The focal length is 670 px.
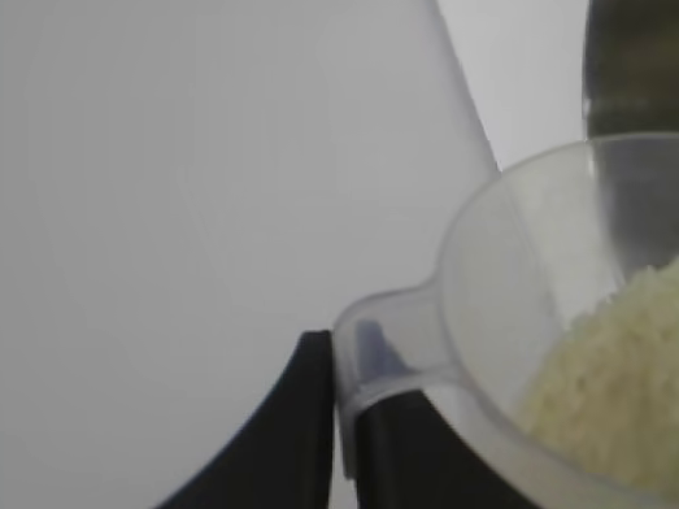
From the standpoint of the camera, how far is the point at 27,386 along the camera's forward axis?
489 mm

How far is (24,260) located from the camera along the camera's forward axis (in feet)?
1.66

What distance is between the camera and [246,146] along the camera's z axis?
0.56 meters

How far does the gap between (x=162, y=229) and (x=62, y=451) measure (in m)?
0.17

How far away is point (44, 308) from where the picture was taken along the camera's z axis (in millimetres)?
502

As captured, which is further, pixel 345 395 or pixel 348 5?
pixel 348 5

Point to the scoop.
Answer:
(505,285)

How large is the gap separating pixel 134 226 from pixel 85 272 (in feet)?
0.16

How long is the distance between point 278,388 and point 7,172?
1.622ft

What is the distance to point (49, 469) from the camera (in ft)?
1.57

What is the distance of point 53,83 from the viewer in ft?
1.78

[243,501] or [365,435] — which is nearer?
[243,501]

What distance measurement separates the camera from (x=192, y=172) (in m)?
0.55

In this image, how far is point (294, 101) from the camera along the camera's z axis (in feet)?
1.89

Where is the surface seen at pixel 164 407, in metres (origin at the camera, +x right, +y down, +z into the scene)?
(-0.128, 0.112, 0.499)

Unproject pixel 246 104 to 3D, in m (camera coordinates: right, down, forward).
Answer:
(-0.080, -0.128, 0.568)

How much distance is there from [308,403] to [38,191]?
0.49m

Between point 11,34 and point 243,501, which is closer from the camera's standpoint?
point 243,501
